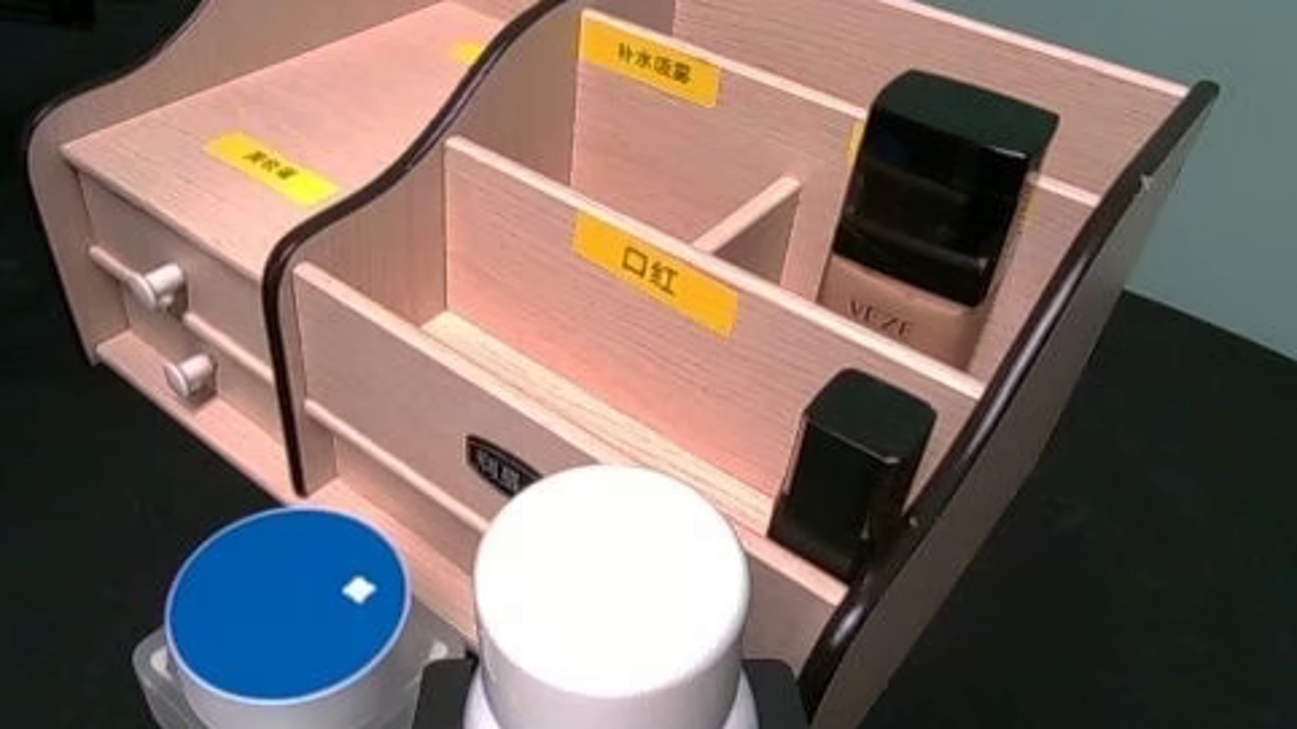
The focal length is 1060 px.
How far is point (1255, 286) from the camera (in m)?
0.421
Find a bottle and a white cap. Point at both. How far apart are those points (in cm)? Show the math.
Bottle: pixel (609, 716), depth ≈ 11.7 cm
White cap: pixel (609, 574), depth ≈ 12.6 cm
Gap across the image ≈ 1.4 cm
Depth gap = 12.6 − 11.7 = 0.9 cm
Straight-line distance = √(gap across the image² + depth gap²) = √(1.4² + 0.9²) = 1.7 cm
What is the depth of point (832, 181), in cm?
29.1
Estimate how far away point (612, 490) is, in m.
0.136
